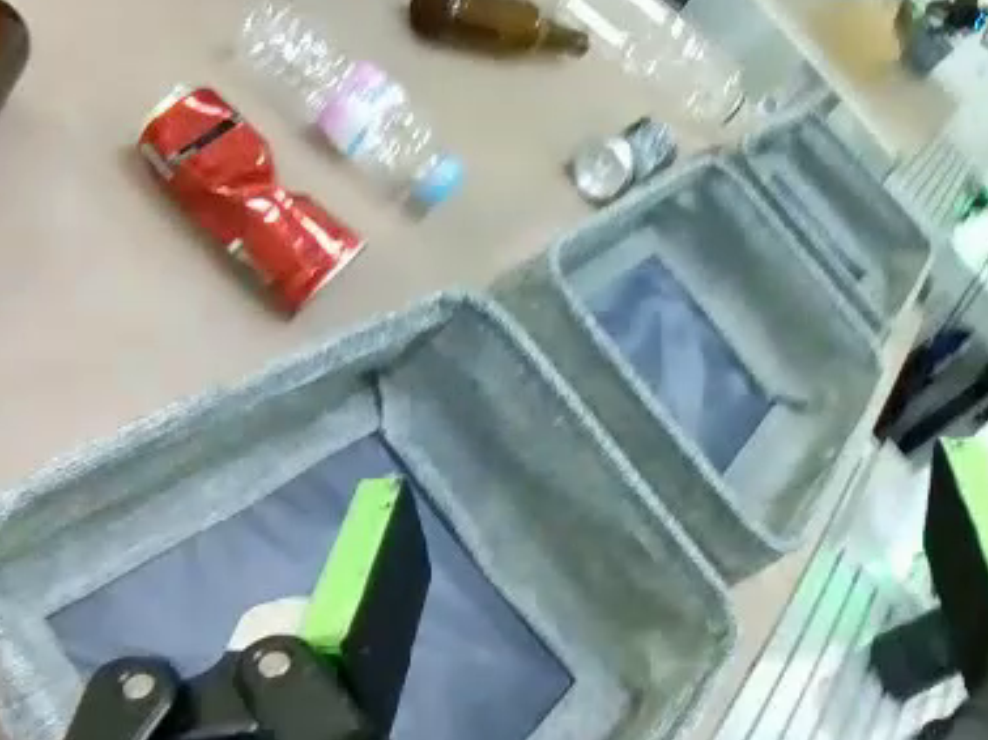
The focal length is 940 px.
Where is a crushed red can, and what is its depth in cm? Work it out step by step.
Pixel: (213, 160)
Edges: (207, 230), (274, 163)
Span in the image = √((274 − 207)² + (230 − 163)²) = 95 px
Actual span ≈ 4.8 cm
Distance = focal length × actual span / span in the image = 940 × 4.8 / 95 = 47.5 cm
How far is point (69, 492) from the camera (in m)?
0.279
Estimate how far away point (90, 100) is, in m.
0.474
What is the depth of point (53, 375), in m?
0.366
